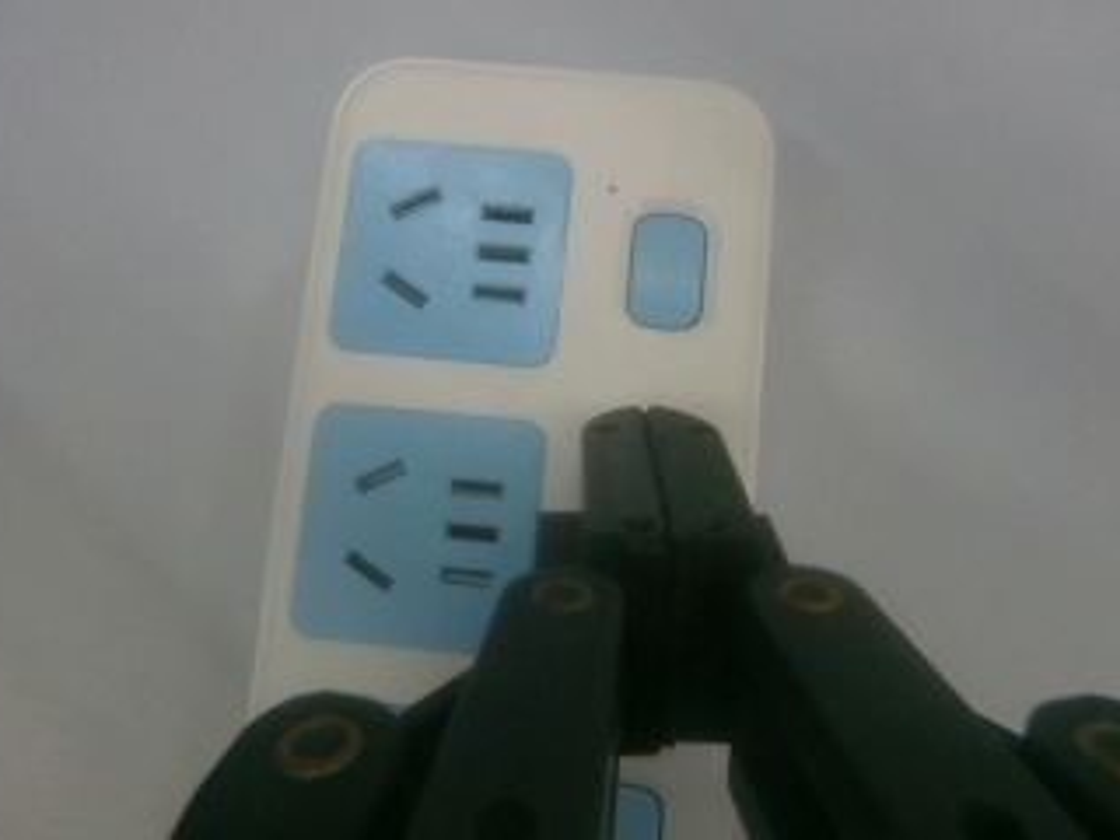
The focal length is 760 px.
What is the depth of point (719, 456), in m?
0.086
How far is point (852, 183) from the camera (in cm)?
14.8
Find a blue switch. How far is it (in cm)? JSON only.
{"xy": [666, 257], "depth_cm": 11.6}
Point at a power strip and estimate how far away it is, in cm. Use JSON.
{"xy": [537, 271], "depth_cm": 11.6}
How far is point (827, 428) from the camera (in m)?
0.142
